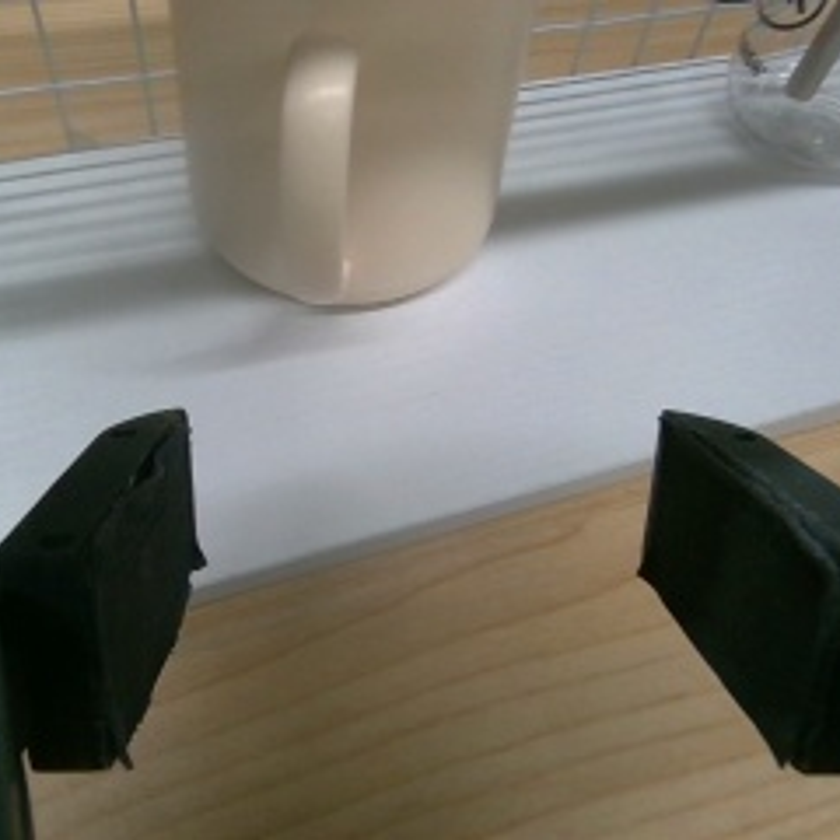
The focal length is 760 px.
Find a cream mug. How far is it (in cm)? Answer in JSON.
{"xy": [348, 96], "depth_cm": 12.6}
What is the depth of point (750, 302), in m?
0.21
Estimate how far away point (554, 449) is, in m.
0.18
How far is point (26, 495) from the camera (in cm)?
16.5
